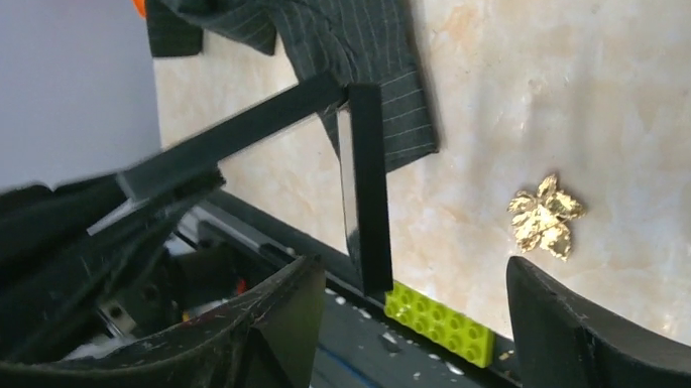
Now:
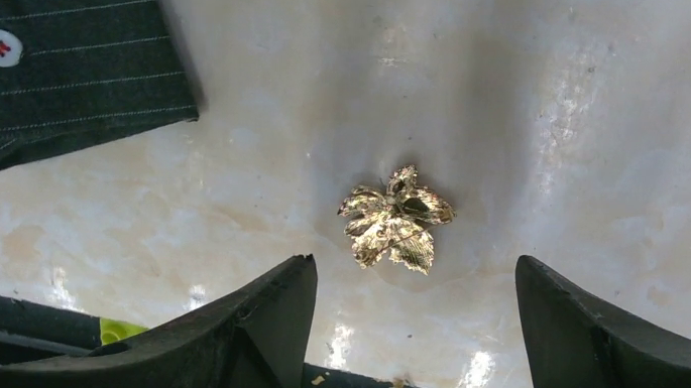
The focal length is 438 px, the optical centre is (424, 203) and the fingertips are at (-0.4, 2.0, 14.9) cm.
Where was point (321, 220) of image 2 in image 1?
[499, 216]
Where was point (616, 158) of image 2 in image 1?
out of view
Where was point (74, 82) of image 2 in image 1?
[388, 135]
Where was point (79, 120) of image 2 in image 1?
[388, 154]
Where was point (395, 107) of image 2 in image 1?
[543, 136]
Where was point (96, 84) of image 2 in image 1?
[396, 135]
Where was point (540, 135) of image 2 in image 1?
[649, 148]
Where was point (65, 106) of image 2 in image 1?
[383, 148]
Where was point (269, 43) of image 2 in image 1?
[473, 104]
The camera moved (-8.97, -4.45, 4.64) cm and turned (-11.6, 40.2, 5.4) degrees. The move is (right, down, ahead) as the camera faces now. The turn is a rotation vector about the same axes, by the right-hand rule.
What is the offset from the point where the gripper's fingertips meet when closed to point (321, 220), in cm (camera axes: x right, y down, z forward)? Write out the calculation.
Match in image 1: (499, 216)
Lens distortion: small
With the camera's turn undone = (499, 216) rotated by (11.6, -40.2, -5.4) degrees = (160, 126)
Disparity in x = 160 - 321 = -161 px
Pixels from centre = 160 - 424 = -264 px
Depth = (focal length × move right - pixels from centre × move ahead) / disparity = (438 × (-8.97) - (-264) × 4.64) / (-161) = (-3928.86 - (-1224.96)) / (-161) = -2703.9 / (-161) = 16.8 cm
Right of the camera = (x - centre x) × depth / focal length = (321 - 424) × 16.8 / 438 = -4.0 cm
Down from the camera = (y - centre y) × depth / focal length = (220 - 203) × 16.8 / 438 = 0.7 cm
From the fingertips = (right, down, depth) - fingertips = (-4.0, 0.7, 16.8) - (-0.4, 2.0, 14.9) = (-3.6, -1.3, 1.9) cm
Between the fingers? no
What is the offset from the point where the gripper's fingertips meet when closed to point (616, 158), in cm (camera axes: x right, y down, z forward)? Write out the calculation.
Match in image 1: out of view, so can't triangulate
Depth by eye ≈ 15.4 cm
Right of the camera = (x - centre x) × depth / focal length = (616 - 424) × 15.4 / 438 = 6.8 cm
Down from the camera = (y - centre y) × depth / focal length = (158 - 203) × 15.4 / 438 = -1.6 cm
From the fingertips = (right, down, depth) - fingertips = (6.8, -1.6, 15.4) - (-0.4, 2.0, 14.9) = (7.2, -3.6, 0.5) cm
Between the fingers? no
